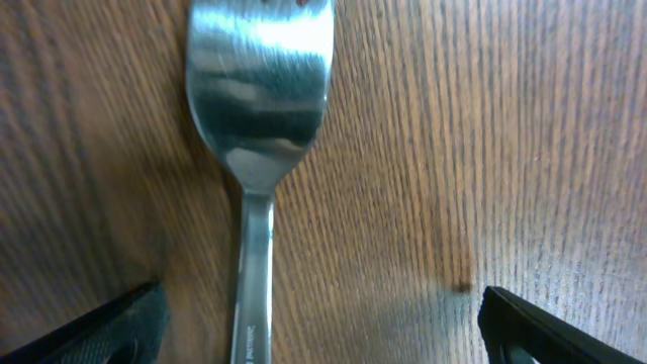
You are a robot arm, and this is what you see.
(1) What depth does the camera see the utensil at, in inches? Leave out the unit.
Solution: 2.7
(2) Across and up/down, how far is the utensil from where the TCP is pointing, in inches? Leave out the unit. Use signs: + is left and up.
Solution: (0.5, 2.7)
